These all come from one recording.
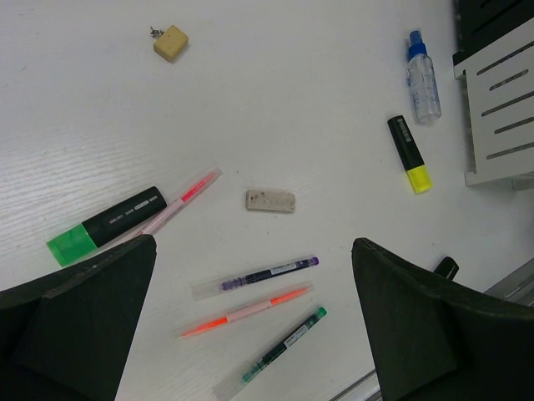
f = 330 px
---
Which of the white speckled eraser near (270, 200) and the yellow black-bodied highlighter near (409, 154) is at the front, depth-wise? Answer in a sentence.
The white speckled eraser is the nearer one.

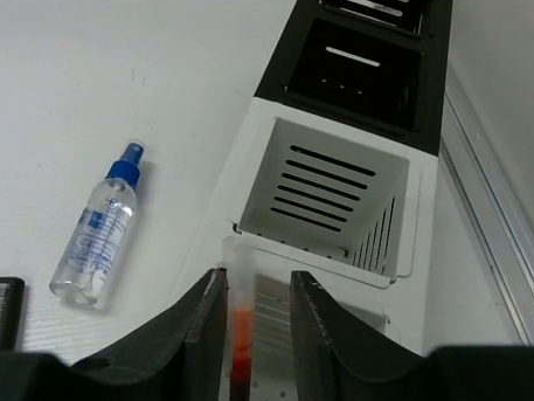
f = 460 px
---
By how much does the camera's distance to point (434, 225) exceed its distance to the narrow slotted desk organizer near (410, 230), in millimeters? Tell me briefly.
Around 168 mm, I think.

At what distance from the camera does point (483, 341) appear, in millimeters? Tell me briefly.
Looks like 335 mm.

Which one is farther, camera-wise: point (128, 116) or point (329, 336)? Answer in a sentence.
It would be point (128, 116).

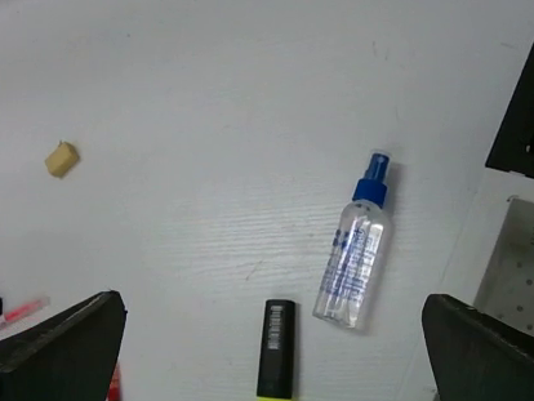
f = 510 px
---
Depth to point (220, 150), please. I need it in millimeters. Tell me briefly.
Maybe 461 mm.

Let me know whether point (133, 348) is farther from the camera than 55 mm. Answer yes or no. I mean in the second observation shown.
yes

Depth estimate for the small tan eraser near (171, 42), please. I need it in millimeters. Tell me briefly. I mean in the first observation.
Looks like 341 mm.

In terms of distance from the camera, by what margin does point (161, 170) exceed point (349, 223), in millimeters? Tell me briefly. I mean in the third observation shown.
Just about 118 mm.

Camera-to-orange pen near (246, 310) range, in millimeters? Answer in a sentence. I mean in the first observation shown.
The camera is 330 mm from the orange pen near (246, 310).

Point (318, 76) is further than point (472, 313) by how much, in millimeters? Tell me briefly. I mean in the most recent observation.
322 mm more distance.

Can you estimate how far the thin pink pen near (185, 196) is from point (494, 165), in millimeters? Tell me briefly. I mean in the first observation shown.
Estimated: 397 mm.

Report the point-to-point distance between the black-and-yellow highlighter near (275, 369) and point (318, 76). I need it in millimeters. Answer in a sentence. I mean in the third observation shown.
It's about 244 mm.

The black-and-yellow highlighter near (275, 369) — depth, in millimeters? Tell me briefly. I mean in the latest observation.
Close to 367 mm.

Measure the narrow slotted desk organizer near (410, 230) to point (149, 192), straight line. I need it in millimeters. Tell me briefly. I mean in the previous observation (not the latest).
About 213 mm, straight-line.

